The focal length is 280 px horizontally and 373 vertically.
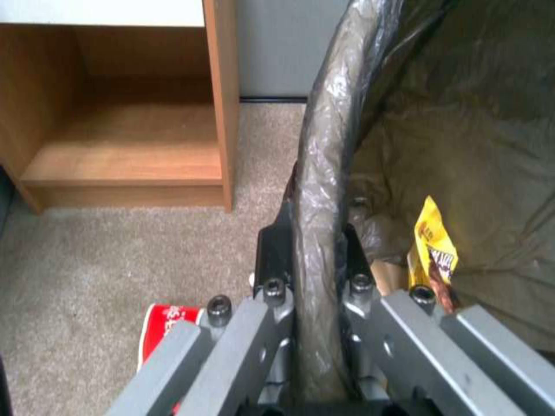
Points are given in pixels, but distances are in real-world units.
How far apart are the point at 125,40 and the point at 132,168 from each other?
11.21 inches

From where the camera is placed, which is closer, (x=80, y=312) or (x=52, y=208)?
(x=80, y=312)

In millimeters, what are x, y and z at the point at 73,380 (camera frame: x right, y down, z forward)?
(-286, 176, 397)

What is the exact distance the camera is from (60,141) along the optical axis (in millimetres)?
572

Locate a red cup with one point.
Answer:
(162, 331)

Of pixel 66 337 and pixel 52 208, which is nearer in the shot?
pixel 66 337

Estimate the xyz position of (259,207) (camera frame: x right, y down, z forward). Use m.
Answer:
(-0.037, -0.007, 0.577)

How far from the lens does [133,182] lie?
0.52 metres

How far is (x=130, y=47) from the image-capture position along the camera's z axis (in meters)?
0.68

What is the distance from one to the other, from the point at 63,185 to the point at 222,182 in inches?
11.47

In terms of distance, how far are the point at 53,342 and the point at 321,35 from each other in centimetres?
67.5

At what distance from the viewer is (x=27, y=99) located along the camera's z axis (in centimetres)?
53.1

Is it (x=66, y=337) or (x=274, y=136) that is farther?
(x=274, y=136)

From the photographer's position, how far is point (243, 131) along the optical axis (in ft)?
2.32

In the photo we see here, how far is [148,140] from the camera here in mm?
581

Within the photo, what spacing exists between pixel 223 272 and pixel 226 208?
0.346 feet

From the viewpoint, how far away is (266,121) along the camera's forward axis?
0.73m

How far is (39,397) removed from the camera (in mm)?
382
